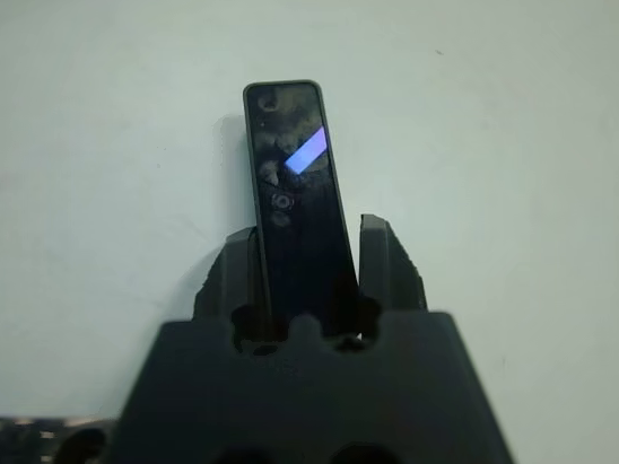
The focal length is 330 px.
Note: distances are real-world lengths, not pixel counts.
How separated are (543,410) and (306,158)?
0.150 metres

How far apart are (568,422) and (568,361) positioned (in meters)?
0.027

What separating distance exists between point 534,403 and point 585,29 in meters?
0.264

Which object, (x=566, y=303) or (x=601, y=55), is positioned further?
(x=601, y=55)

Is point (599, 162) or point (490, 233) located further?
point (599, 162)

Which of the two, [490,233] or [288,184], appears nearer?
[288,184]

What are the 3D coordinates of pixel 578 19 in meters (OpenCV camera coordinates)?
(0.198, -0.156, 0.242)

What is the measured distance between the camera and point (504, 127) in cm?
18.5

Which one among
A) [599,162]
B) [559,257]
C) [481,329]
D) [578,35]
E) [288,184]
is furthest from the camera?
[578,35]

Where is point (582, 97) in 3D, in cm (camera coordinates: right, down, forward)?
(17.5, -8.6, 21.2)

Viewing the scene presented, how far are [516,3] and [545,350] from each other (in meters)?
0.221

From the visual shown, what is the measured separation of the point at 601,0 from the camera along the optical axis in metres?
0.267

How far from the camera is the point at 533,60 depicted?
0.209m

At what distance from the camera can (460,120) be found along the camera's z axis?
0.581ft

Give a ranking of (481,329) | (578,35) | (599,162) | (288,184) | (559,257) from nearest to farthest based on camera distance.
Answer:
(288,184)
(481,329)
(559,257)
(599,162)
(578,35)

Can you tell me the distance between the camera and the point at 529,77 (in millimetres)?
203

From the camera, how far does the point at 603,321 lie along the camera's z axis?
167 millimetres

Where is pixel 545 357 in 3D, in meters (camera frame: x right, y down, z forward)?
(0.109, 0.058, 0.151)

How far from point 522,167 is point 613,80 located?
0.443ft

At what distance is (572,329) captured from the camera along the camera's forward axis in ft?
0.524

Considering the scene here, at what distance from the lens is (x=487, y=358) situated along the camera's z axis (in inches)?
5.62

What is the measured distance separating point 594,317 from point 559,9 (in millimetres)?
218

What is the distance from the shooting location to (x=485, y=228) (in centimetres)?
16.2
